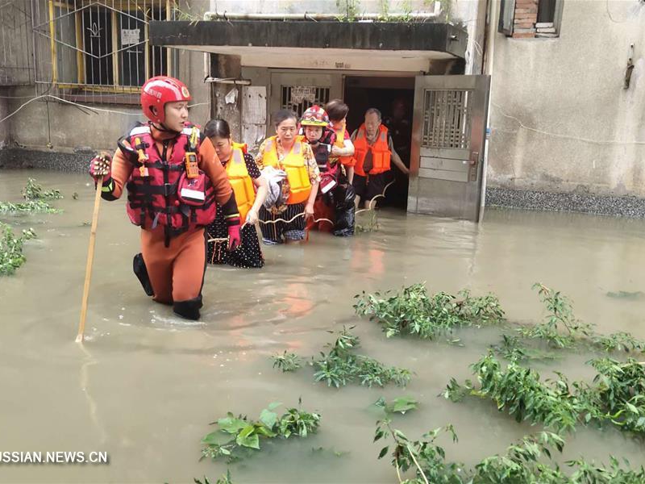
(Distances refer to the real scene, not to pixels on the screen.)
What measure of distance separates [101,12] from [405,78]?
561 centimetres

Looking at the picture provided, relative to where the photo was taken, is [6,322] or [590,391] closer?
[590,391]

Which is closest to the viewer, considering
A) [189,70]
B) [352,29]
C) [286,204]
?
[286,204]

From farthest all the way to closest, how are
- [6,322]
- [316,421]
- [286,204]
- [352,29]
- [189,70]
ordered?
[189,70] > [352,29] > [286,204] > [6,322] > [316,421]

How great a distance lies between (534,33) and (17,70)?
8.99 metres

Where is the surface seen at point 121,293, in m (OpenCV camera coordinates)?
(-1.64, 0.42, 5.64)

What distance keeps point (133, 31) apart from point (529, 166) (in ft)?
23.4

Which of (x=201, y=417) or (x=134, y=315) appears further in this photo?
(x=134, y=315)

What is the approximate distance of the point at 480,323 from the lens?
5.20 metres

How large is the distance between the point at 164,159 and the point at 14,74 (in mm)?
9429

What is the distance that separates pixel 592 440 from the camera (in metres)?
3.53

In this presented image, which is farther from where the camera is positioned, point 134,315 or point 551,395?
point 134,315

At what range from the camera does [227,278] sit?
6.25 meters

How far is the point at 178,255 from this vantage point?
499 centimetres

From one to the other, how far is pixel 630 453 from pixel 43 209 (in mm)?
7653

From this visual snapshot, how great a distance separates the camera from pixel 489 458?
300cm

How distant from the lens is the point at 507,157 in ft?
34.9

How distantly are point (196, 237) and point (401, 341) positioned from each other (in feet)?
5.38

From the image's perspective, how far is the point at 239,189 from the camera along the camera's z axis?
20.6 feet

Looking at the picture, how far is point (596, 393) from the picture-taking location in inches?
155

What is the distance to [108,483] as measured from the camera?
3.02 m

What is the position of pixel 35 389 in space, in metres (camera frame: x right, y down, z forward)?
(-1.60, 0.82, 3.85)

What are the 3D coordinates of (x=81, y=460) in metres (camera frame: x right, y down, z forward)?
(-1.11, 1.00, 3.18)
